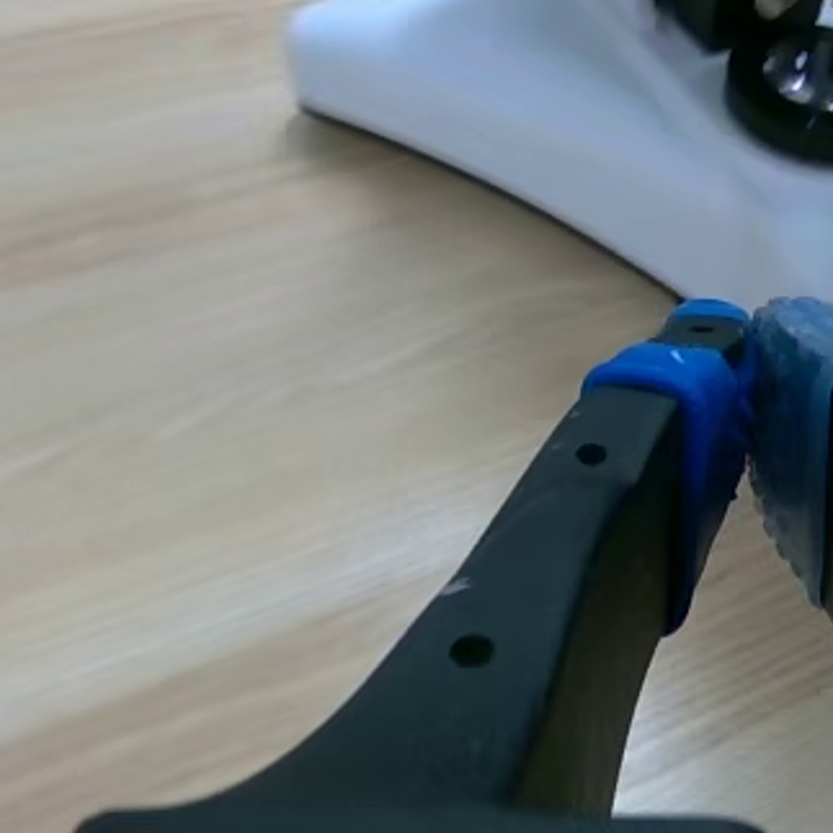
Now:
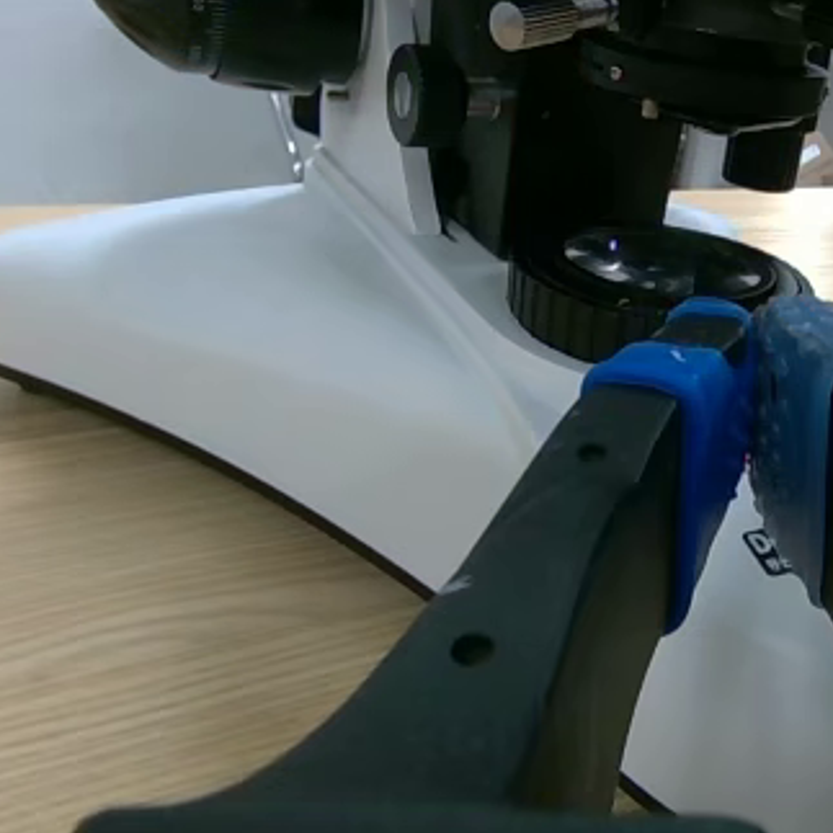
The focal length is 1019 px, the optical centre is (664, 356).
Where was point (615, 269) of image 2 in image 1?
[799, 87]
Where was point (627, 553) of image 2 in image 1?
on the gripper
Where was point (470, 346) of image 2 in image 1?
[699, 138]
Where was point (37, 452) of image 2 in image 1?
[368, 179]
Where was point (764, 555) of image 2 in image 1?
out of view
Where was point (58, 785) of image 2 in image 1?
[485, 407]
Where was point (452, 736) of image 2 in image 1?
on the gripper
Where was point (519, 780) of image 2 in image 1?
on the gripper
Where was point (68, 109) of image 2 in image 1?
out of view
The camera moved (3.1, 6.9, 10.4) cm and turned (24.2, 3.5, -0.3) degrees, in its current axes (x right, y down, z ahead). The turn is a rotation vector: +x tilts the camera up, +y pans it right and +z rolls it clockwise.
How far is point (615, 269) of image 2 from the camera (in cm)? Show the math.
In image 1: (799, 87)
Lens distortion: small
With the camera's turn undone = (799, 87) rotated by (-24.2, -3.5, 0.3) degrees = (733, 526)
Shift in y = 526 - 269 = 257 px
Pixels from centre = 526 - 356 = 170 px
Depth = (focal length * move down - pixels from centre * move ahead) / shift = (1019 * 6.9 - 170 * 10.4) / 257 = (7031.1 - 1768) / 257 = 5263.1 / 257 = 20.5 cm
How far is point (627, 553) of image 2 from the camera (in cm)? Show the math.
In image 1: it moves with the camera, so can't triangulate
Depth ~ 8.7 cm
